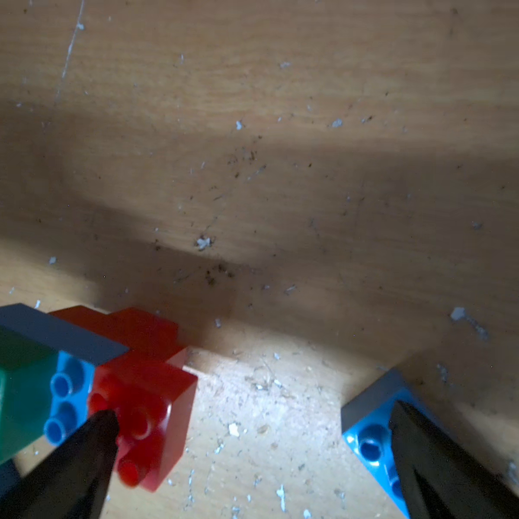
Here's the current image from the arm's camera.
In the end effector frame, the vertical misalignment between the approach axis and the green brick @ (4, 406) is 1.4 cm up.
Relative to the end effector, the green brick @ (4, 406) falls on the left.
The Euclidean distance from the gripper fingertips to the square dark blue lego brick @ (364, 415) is 4.7 cm.
